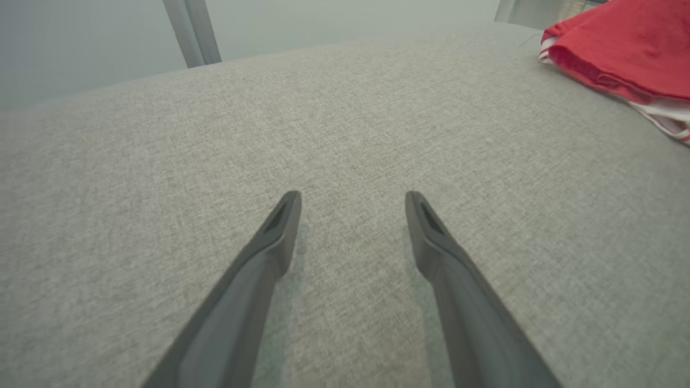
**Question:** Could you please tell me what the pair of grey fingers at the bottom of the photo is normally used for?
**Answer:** Gripping and picking up objects

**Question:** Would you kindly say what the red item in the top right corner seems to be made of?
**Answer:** It seems to be made of soft fabric.

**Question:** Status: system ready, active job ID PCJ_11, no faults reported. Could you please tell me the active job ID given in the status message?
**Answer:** PCJ_11

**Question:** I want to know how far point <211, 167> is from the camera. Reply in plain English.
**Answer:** About 13.7 cm.

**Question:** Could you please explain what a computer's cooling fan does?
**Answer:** It moves air through the computer to carry heat away from its parts.

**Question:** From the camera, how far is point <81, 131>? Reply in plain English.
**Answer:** It's about 16.2 cm away.

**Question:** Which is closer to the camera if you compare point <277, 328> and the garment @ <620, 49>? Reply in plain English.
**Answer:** Point <277, 328> is closer to the camera.

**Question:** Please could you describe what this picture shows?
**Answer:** Two grey gripper fingers reach over a speckled grey surface, with a folded red and white cloth at the top right and pale panels behind.

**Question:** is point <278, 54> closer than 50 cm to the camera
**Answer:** yep

